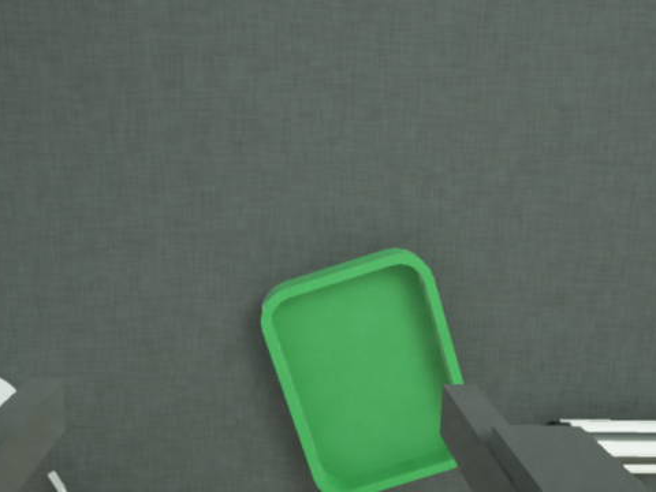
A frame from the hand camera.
**Along the viewing direction, how far away is the screwdriver near (649, 444)?
Options: 44.3cm | 30.8cm**
30.8cm

**Quick one: depth of the spot at (145, 100)?
Options: 27.6cm | 54.7cm | 215.2cm | 108.5cm**
27.6cm

**How far into the scene is the tray near (364, 369), counting from the camera?
Options: 63.2cm | 15.1cm | 30.8cm**
30.8cm

**From where this photo was taken, how far away is the spot at (320, 201)?
Options: 62.2cm | 29.2cm | 132.3cm**
29.2cm

